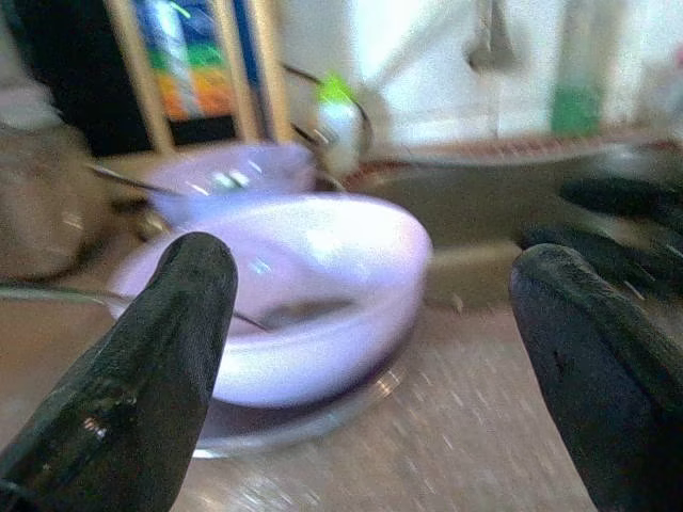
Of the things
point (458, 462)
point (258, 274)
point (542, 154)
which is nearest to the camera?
point (458, 462)

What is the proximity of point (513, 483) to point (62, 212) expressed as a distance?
0.36 m

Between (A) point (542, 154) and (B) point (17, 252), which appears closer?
(B) point (17, 252)

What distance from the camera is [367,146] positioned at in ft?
1.97

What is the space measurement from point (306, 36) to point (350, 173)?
185 mm

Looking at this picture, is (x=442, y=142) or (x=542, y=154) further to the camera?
(x=442, y=142)

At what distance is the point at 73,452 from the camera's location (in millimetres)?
50

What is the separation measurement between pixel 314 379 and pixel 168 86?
1.142 ft

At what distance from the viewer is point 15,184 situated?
306mm

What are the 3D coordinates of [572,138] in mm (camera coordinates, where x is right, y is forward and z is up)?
(304, 573, 157)

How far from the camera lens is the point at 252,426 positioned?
176 mm

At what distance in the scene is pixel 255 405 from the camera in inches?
6.98

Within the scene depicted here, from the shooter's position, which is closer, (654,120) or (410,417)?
(410,417)

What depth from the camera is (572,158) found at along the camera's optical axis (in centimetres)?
54.2

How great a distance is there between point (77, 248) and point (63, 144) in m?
0.08

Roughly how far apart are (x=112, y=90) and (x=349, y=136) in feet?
0.81

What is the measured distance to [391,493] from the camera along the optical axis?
0.545ft

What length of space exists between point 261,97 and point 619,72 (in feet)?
1.66

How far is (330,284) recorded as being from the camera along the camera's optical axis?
0.25 meters

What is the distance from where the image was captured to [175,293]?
75 millimetres

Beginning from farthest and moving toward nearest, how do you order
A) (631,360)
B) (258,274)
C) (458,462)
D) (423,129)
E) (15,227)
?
(423,129), (15,227), (258,274), (458,462), (631,360)

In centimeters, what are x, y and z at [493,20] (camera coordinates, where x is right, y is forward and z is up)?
(18.6, 53.9, 29.6)

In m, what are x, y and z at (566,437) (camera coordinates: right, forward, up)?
(0.041, 0.079, -0.034)
